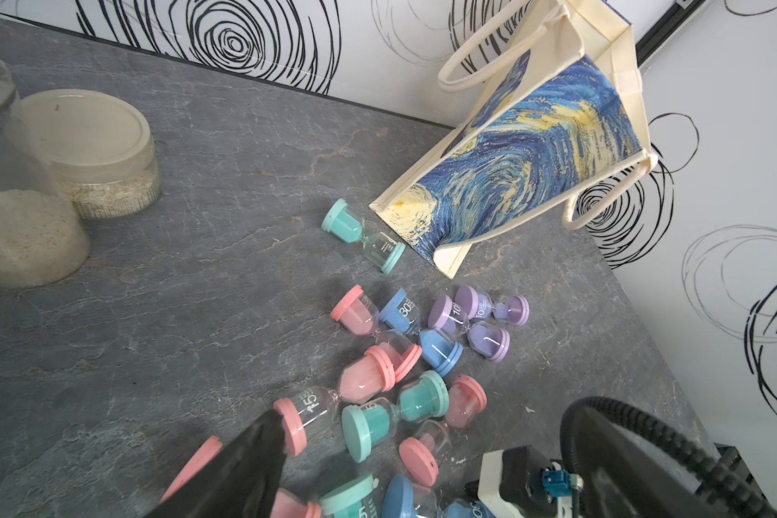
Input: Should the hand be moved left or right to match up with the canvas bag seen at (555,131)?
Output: right
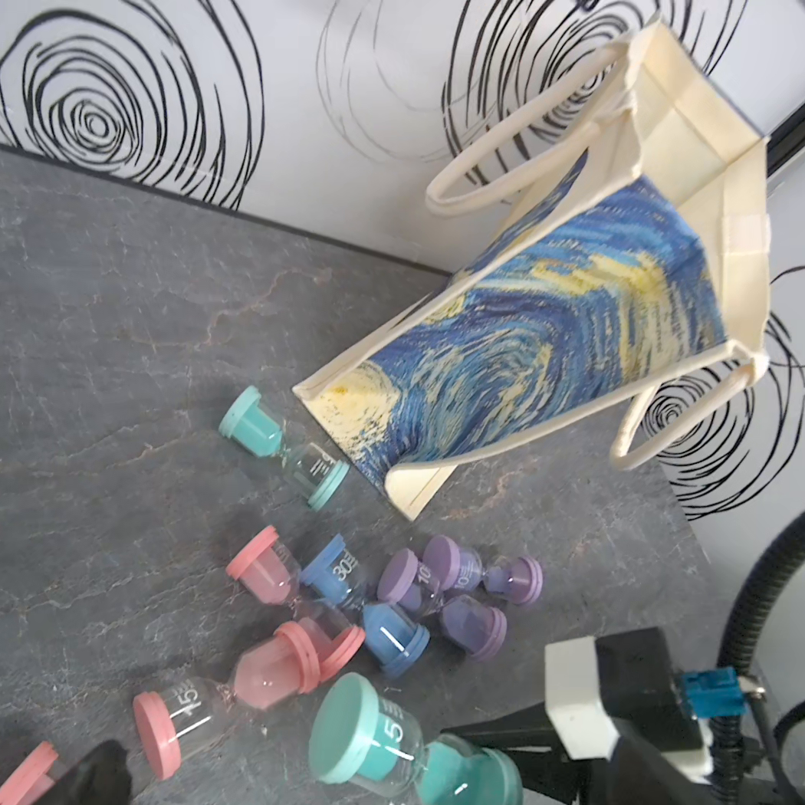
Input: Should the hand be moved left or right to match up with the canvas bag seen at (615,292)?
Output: right
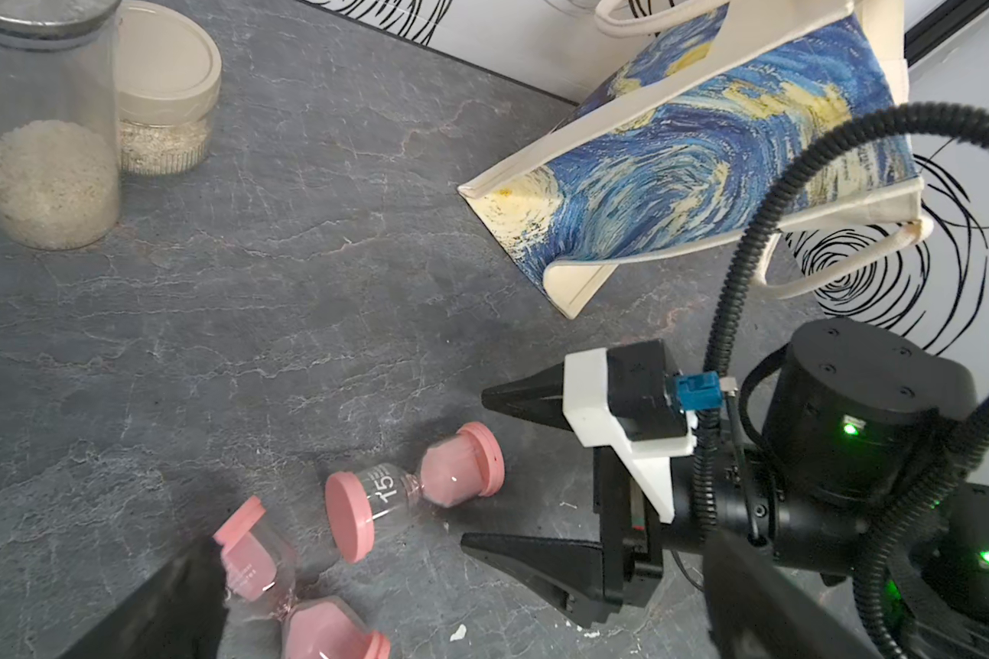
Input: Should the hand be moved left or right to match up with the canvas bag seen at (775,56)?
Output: right
